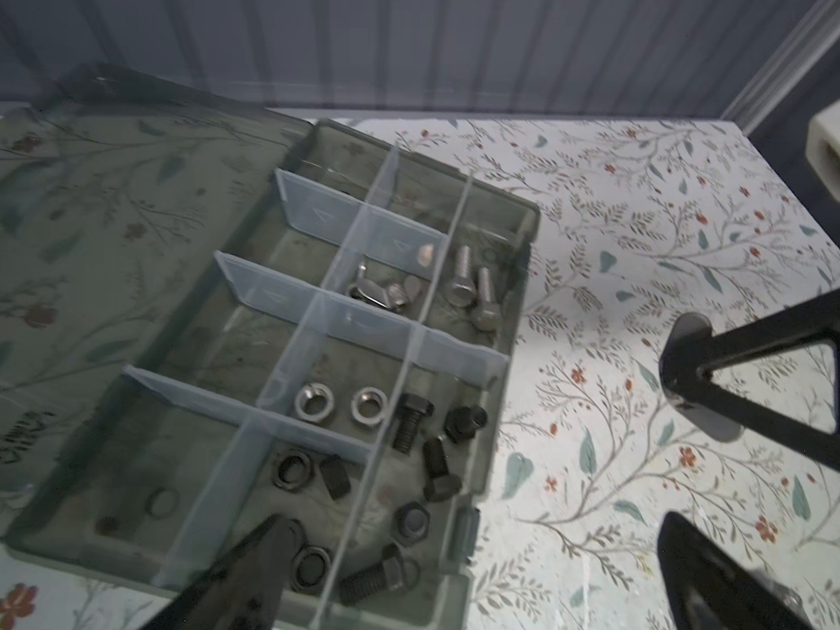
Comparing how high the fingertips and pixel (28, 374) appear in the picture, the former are lower.
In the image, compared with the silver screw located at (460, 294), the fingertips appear lower.
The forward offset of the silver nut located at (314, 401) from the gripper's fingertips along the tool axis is 14 cm.
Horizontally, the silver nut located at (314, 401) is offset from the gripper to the left.
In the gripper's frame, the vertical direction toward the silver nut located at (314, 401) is down.
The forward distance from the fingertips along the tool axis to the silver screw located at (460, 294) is 21 cm.
